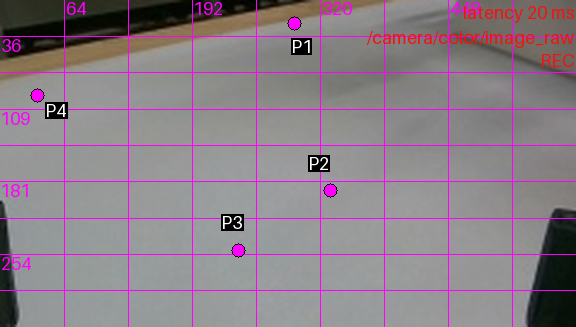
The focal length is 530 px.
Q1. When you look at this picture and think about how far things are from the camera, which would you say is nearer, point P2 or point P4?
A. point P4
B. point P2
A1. B. point P2

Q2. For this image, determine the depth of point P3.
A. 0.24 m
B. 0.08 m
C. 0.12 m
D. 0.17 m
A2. A. 0.24 m

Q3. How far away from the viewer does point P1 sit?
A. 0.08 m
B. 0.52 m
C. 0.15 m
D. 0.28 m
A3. B. 0.52 m

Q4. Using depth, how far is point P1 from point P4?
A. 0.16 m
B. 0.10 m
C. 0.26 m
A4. C. 0.26 m

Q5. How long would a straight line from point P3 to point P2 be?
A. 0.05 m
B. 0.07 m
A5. B. 0.07 m

